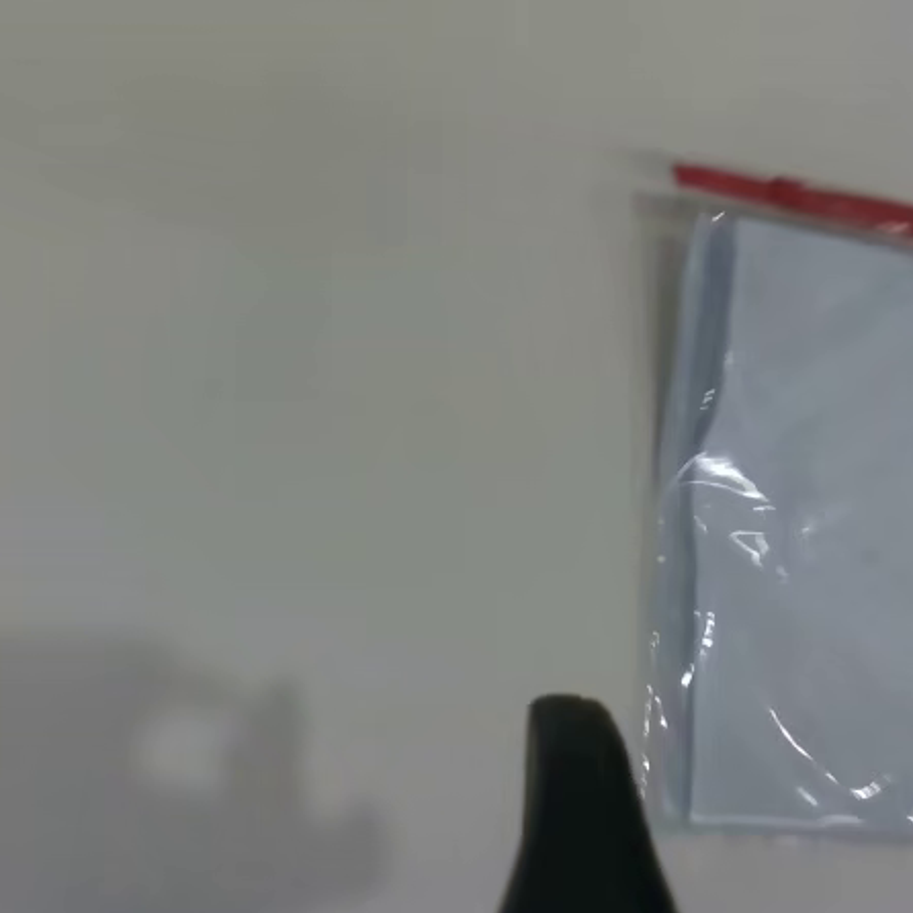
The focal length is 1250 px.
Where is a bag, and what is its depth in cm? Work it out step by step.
Location: (858, 516)
Edges: (829, 837), (838, 190)
Apparent size = sqrt((838 - 829)^2 + (837 - 190)^2) = 647 px
True size: about 24.4 cm
Distance = focal length * true size / apparent size = 1250 * 24.4 / 647 = 47.1 cm
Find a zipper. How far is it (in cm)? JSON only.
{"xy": [858, 213], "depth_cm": 49.3}
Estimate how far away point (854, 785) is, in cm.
45.3
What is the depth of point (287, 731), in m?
0.414
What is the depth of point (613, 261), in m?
0.474
